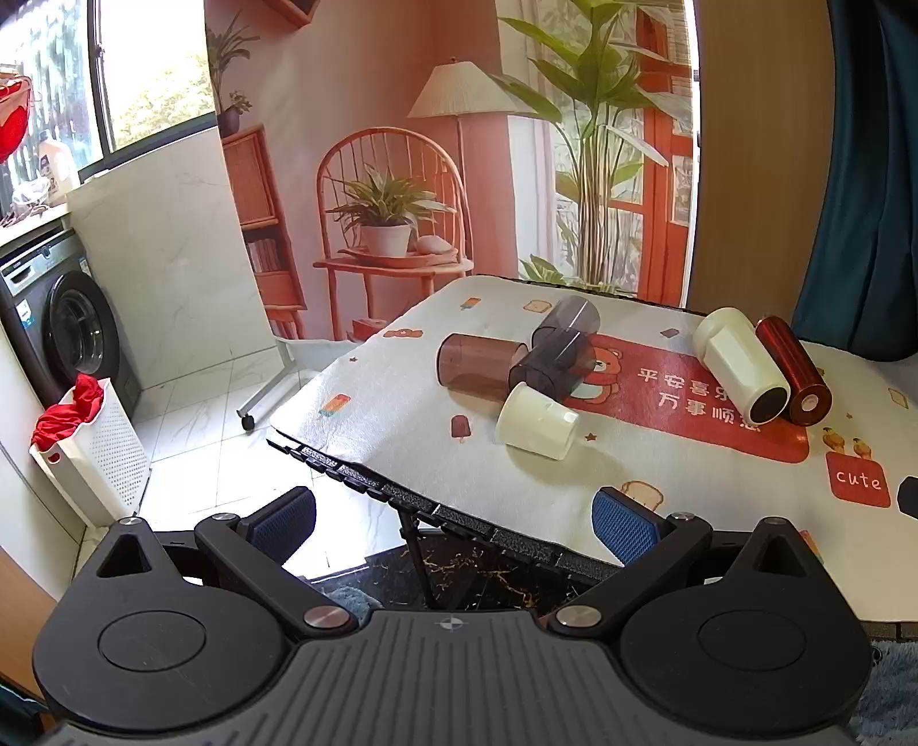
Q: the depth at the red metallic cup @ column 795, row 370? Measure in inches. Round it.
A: 16 in
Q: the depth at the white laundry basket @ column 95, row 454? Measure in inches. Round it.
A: 34 in
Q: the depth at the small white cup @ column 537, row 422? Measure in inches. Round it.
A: 15 in
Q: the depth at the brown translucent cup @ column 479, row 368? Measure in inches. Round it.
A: 19 in
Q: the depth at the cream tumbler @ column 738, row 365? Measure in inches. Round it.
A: 16 in
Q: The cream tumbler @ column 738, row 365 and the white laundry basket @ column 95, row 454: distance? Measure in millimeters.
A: 1401 mm
